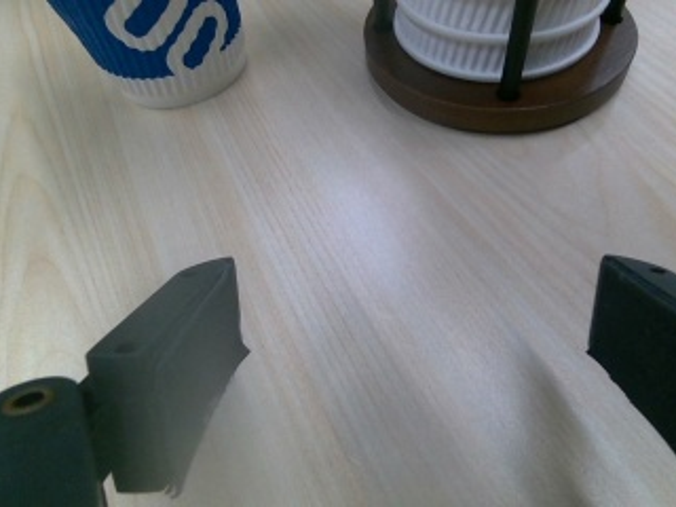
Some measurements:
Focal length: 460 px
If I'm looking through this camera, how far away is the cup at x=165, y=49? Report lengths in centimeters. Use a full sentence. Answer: From where the picture was taken, the cup at x=165, y=49 is about 17.0 cm away.
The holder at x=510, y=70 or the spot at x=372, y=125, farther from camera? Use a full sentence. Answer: Seen from the camera, of the holder at x=510, y=70 and the spot at x=372, y=125 the further one is the spot at x=372, y=125.
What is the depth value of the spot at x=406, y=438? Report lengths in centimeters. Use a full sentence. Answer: Measured from the camera, the spot at x=406, y=438 is 11.4 cm away.
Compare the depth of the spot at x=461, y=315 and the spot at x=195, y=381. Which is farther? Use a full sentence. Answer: Comparing the spot at x=195, y=381 and the spot at x=461, y=315, the more distant object is the spot at x=461, y=315.
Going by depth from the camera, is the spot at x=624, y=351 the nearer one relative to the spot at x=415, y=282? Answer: Yes.
